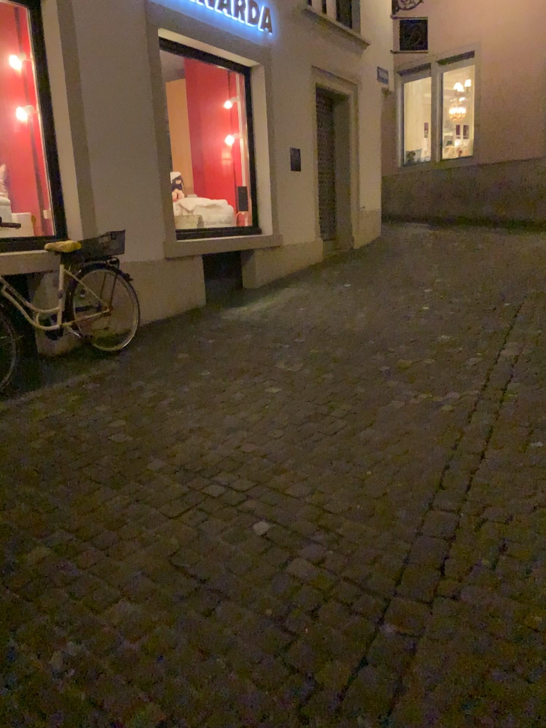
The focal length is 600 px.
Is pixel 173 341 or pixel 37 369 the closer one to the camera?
pixel 37 369

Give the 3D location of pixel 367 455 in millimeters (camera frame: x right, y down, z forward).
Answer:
(463, 483, 2936)

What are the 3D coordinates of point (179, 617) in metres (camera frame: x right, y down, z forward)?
(-0.30, 0.84, 1.94)

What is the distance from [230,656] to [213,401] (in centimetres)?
200

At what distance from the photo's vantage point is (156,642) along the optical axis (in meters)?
1.84

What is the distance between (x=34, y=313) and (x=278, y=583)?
2960mm

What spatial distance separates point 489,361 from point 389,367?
68 cm

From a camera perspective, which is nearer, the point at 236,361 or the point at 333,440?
the point at 333,440

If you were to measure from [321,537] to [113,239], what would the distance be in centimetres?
337

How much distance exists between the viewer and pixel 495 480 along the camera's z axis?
103 inches

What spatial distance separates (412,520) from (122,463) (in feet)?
4.61

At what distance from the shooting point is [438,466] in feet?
9.14

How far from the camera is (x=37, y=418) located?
3523 millimetres

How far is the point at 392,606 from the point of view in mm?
1949

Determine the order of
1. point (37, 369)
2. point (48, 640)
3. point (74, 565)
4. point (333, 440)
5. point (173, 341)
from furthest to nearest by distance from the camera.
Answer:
point (173, 341) > point (37, 369) > point (333, 440) > point (74, 565) > point (48, 640)

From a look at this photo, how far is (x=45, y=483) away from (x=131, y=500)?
18.4 inches

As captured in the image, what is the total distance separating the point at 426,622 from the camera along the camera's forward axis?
186 centimetres

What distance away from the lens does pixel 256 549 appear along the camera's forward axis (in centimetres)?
227

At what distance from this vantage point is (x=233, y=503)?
257 cm

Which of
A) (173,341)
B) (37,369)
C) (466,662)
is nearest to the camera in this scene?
(466,662)

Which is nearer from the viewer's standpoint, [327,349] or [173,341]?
[327,349]

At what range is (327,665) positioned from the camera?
1729mm

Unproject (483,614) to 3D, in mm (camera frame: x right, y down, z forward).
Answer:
(654, 798, 1861)
